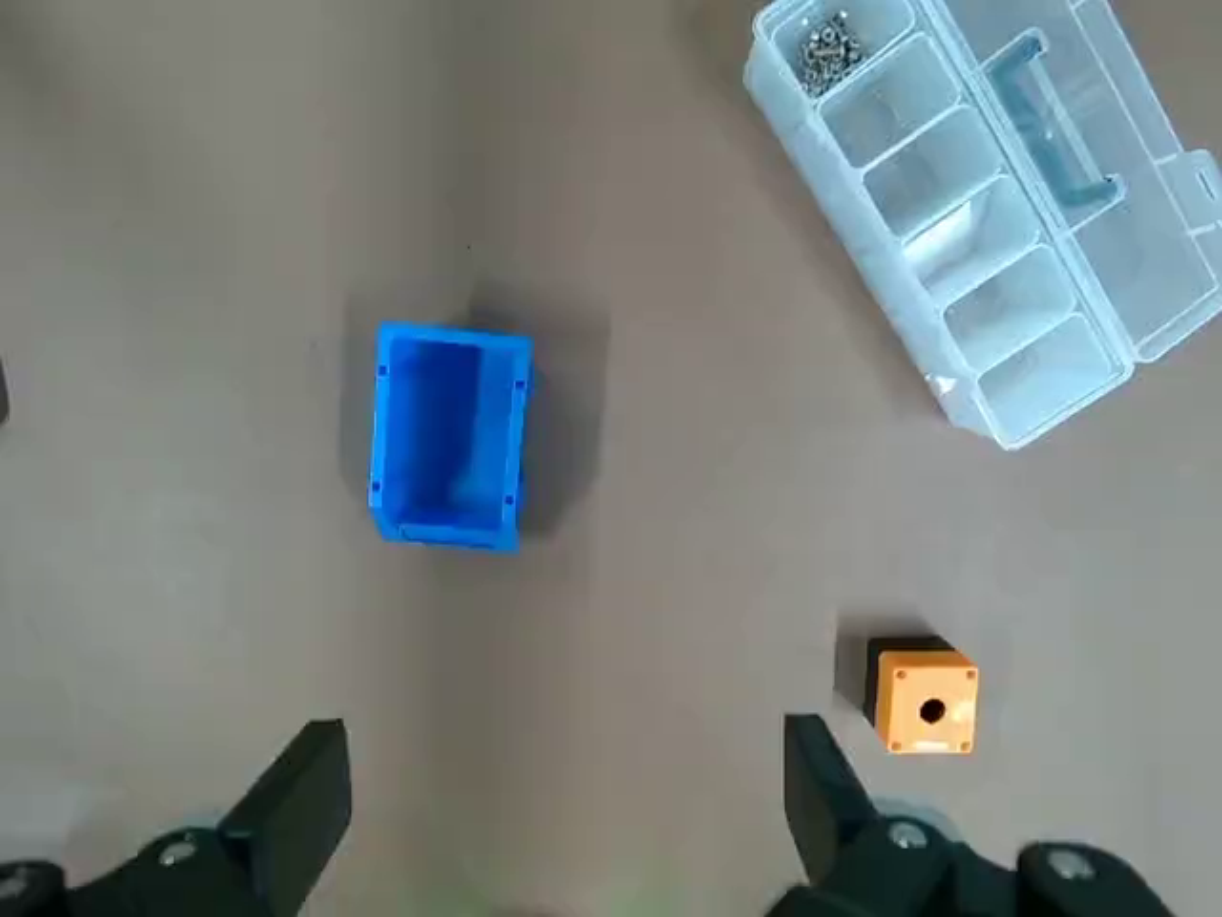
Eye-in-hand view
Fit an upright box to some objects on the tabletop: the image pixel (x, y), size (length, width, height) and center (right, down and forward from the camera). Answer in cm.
1. orange and black block: [921, 692]; [8.4, 7.9, 6.2]; [26.2, 20.0, 63.5] cm
2. blue plastic box: [449, 411]; [17.3, 11.3, 7.8]; [-12.3, -1.5, 59.6] cm

